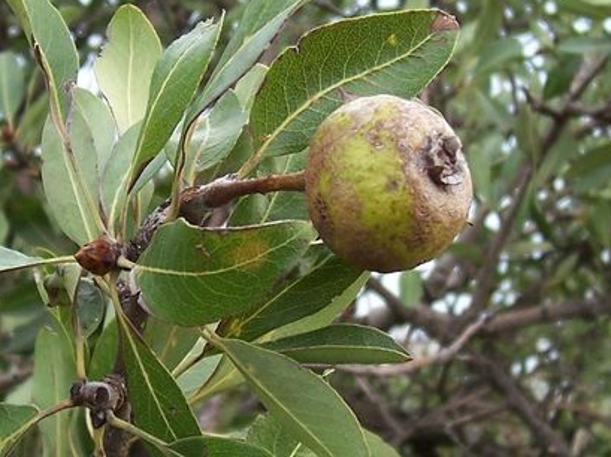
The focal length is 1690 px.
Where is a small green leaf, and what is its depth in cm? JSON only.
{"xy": [345, 70], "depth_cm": 27.6}
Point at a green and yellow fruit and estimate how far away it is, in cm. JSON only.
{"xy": [387, 182], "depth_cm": 24.9}
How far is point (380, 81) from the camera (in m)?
0.275
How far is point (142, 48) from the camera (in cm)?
33.3
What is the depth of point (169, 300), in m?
0.264
